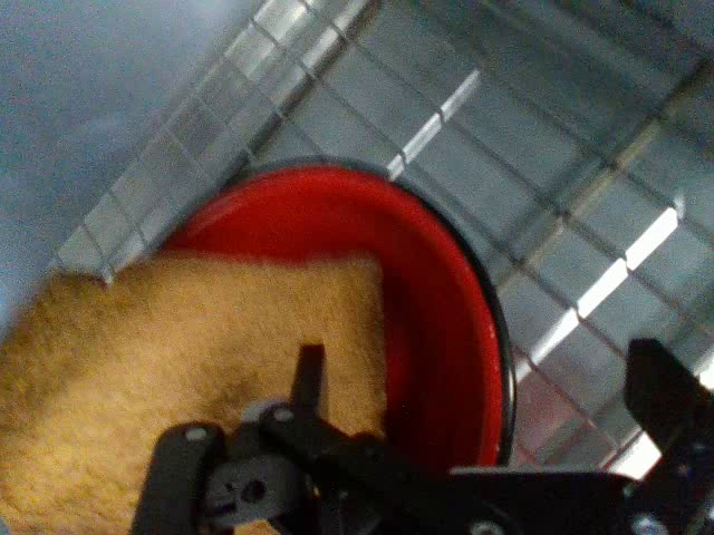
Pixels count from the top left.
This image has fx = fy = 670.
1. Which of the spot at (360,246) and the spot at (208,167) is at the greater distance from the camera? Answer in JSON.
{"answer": "spot at (208,167)"}
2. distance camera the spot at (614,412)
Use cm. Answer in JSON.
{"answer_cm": 28.1}
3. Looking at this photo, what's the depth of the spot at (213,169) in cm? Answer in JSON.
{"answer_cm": 43.8}
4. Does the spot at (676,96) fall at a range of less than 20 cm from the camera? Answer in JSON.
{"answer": false}
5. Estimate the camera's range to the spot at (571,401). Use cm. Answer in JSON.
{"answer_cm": 29.1}
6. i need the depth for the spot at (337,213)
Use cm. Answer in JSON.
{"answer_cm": 31.8}
